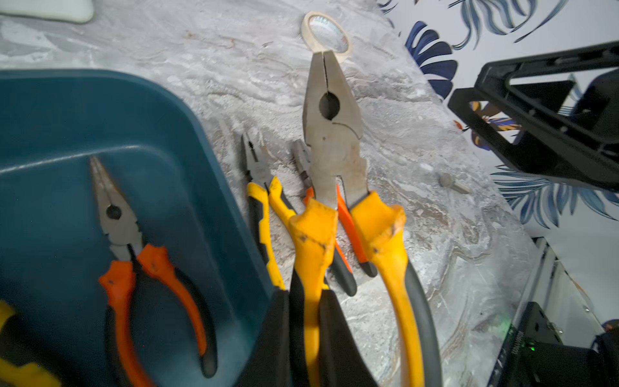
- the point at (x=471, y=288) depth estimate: 30.5 cm
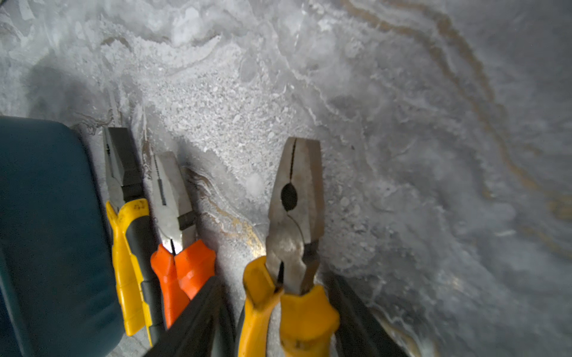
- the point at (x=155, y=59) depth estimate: 12.9 cm
